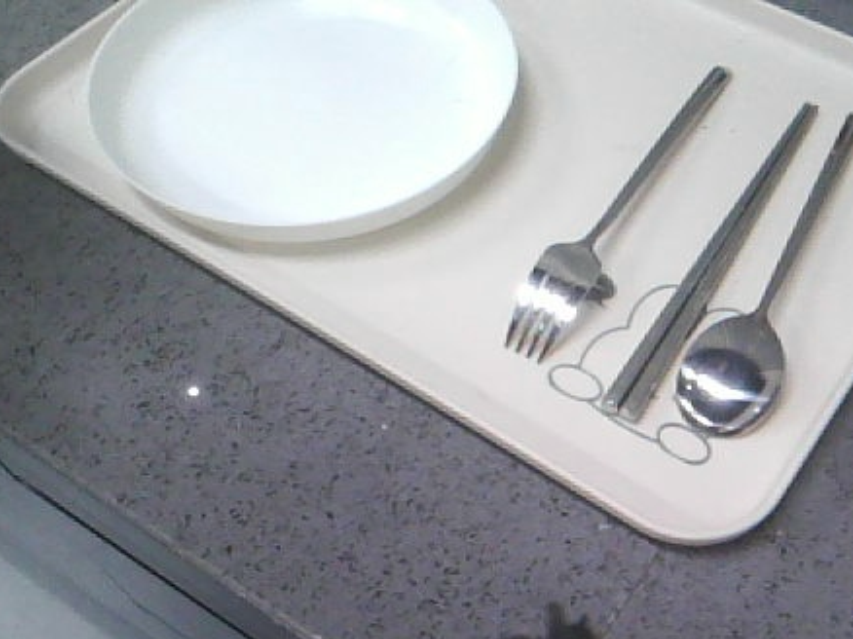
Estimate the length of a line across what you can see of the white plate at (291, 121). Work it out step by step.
Real span ≈ 17.2 cm
Opposite edges: (92, 120), (501, 120)
Span in pixels = 501 - 92 = 409 px
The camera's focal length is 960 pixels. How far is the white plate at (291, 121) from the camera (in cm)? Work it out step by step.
Distance = focal length × real span / span in pixels = 960 × 17.2 / 409 = 40.4 cm
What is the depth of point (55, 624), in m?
1.124
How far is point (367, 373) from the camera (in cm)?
36.2
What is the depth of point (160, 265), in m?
0.387
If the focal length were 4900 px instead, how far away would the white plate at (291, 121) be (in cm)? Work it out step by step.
Distance = focal length × real span / span in pixels = 4900 × 17.2 / 409 = 206.1 cm
